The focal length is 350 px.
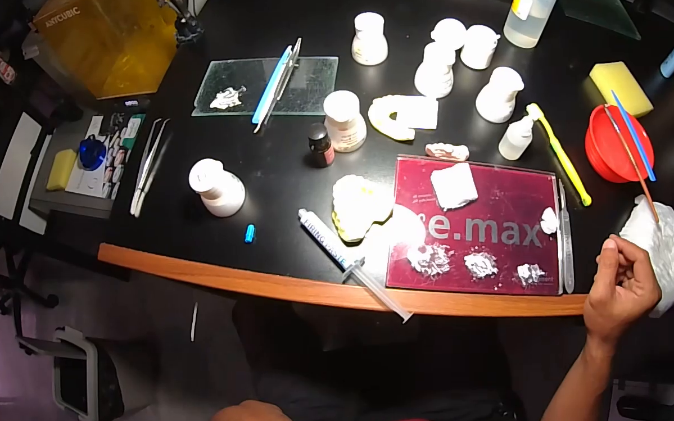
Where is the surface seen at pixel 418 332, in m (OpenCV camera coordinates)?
(0.136, 0.209, 0.553)

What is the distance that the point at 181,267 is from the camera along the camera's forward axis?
0.36 metres

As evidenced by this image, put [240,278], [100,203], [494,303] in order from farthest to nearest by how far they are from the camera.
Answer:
[100,203] > [240,278] > [494,303]

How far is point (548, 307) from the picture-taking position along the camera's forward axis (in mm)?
309

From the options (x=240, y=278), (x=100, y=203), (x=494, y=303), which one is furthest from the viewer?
(x=100, y=203)

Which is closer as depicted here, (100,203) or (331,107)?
(331,107)

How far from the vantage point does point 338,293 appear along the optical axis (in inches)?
13.57

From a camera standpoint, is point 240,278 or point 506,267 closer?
point 506,267

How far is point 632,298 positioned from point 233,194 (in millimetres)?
438

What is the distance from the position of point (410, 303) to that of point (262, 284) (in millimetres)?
154

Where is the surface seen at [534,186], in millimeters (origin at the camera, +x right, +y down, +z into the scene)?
(229, -27, 354)

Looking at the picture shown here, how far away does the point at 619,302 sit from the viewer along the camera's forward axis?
24.6cm

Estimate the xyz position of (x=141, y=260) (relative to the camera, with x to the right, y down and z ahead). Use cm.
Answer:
(-23.5, 6.0, 36.3)

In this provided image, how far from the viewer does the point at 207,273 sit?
364mm

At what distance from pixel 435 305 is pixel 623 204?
11.72 inches

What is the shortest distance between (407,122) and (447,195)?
106 millimetres

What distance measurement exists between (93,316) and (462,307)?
1292 millimetres

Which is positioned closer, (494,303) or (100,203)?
(494,303)

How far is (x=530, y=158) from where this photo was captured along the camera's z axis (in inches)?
15.13

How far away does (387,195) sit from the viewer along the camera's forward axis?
366mm

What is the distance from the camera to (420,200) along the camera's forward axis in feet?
1.20

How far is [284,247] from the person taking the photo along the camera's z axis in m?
0.37

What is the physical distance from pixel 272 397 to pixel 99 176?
59.3 centimetres
